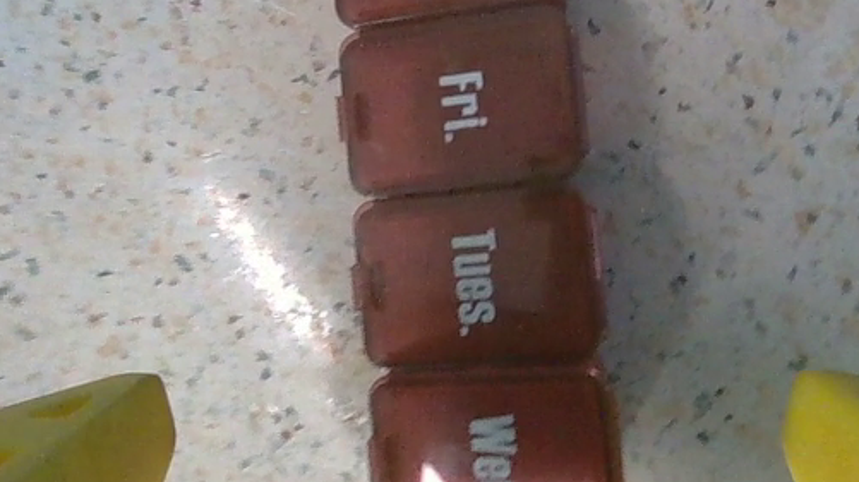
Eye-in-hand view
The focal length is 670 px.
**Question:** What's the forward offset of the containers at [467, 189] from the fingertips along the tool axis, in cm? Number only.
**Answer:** 3.1

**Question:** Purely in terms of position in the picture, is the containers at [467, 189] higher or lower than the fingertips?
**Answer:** higher

